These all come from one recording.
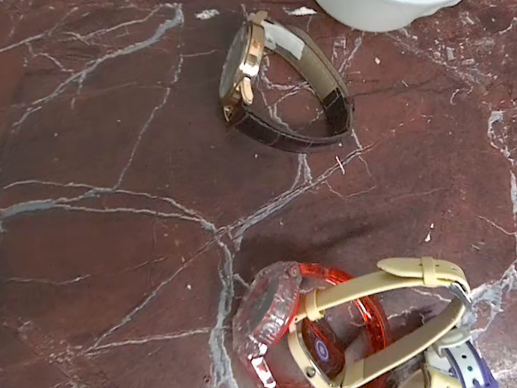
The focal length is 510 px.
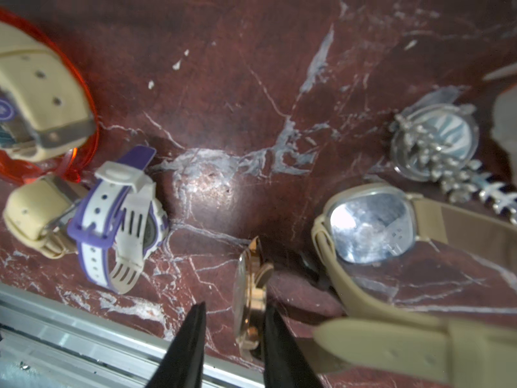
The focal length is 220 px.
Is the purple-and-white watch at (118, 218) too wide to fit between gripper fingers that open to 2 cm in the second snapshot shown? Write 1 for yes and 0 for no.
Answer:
1
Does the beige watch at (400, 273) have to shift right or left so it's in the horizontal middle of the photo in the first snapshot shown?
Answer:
left
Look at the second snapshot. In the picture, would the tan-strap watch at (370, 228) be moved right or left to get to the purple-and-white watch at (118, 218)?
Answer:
left
